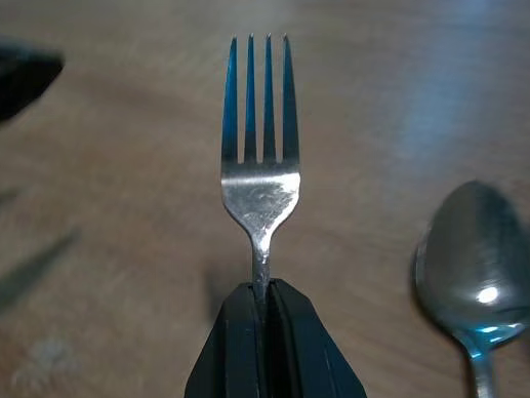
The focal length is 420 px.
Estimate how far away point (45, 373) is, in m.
0.15
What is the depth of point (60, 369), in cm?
14.7
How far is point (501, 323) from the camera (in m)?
0.14
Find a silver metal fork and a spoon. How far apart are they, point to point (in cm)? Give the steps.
Silver metal fork: pixel (259, 190), depth ≈ 11.4 cm
Spoon: pixel (474, 271), depth ≈ 14.9 cm
Gap across the image ≈ 8.4 cm
Depth gap = 14.9 − 11.4 = 3.5 cm
Straight-line distance = √(gap across the image² + depth gap²) = √(8.4² + 3.5²) = 9.1 cm
